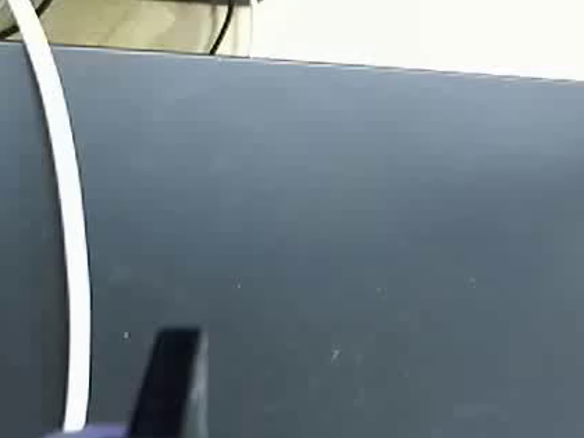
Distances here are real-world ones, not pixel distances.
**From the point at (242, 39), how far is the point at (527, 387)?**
93.6 centimetres

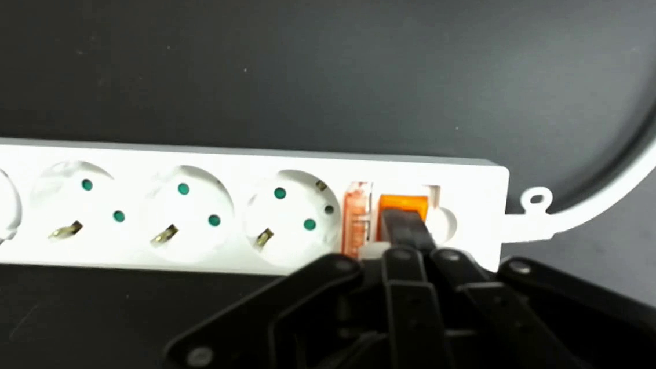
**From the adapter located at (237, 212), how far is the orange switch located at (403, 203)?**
6.9 centimetres

